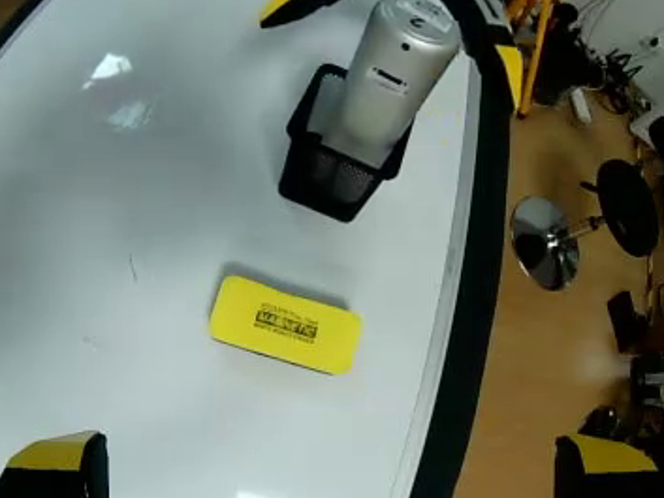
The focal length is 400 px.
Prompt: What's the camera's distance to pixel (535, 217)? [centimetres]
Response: 143.2

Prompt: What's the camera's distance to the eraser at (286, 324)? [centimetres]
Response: 28.4

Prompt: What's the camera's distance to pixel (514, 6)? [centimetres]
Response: 146.9

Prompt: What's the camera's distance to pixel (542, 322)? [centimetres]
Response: 130.4

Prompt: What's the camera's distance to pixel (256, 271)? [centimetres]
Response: 31.8

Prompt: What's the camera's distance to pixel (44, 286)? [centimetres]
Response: 27.0

